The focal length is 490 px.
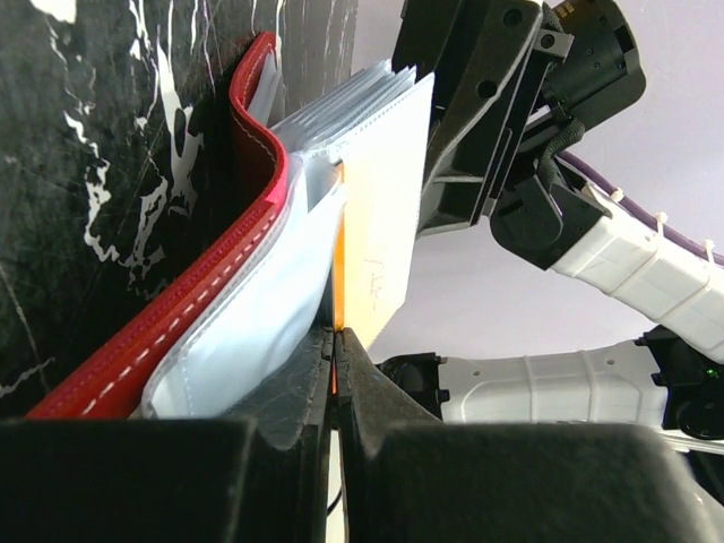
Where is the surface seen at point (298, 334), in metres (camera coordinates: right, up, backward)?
(-0.015, -0.014, -0.112)

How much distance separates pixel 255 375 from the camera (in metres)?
0.095

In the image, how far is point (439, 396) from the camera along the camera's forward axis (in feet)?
1.576

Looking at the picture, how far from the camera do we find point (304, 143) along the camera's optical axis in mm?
115

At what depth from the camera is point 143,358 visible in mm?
68

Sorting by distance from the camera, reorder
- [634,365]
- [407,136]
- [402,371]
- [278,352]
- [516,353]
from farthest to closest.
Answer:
[516,353], [402,371], [634,365], [407,136], [278,352]

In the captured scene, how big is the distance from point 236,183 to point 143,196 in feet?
0.154

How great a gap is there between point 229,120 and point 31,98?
8.0 centimetres

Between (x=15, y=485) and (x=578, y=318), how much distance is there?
0.841 m

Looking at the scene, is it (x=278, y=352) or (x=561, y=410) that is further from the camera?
(x=561, y=410)

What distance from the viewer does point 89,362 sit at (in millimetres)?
66

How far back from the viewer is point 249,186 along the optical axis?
12.2cm

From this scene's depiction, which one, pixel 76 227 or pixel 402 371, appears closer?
pixel 76 227

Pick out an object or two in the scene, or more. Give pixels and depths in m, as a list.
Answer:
- thin orange-gold plastic credit card (338,256): 0.126 m

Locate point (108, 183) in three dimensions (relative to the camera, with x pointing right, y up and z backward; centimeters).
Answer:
(-4.0, 1.4, -7.5)

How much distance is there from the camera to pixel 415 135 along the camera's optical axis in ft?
0.476

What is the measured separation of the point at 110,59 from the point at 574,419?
47.3cm

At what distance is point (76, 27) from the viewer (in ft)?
0.203
